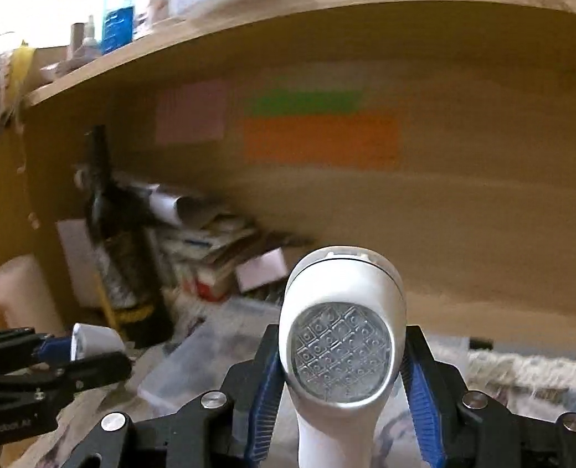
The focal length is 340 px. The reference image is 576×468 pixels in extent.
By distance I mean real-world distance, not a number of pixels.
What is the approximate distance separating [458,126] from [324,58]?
165mm

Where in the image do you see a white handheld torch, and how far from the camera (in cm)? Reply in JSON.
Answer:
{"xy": [342, 362], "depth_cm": 9.5}

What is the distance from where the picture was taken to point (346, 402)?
96 mm

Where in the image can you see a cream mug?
(21,304)

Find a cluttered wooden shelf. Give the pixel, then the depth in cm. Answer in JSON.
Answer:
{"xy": [406, 13], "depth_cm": 15.2}

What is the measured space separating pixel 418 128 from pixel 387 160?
53 mm

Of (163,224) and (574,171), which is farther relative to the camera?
(163,224)

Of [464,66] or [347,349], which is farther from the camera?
[464,66]

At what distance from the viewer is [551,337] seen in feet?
1.096

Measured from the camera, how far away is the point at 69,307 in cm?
46.4

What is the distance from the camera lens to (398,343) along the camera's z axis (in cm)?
9.2

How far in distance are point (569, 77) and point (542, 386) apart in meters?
0.338

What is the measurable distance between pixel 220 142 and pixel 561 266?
48.0cm

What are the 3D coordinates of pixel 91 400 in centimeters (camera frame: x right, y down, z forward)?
(-24.4, 18.9, 32.4)

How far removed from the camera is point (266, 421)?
0.081 m

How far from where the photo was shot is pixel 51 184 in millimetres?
427

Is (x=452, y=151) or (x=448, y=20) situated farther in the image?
(x=452, y=151)

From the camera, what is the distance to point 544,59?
0.211m

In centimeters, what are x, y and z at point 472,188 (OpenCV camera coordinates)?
(20.2, -5.4, 33.6)

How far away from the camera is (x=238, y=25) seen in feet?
0.570
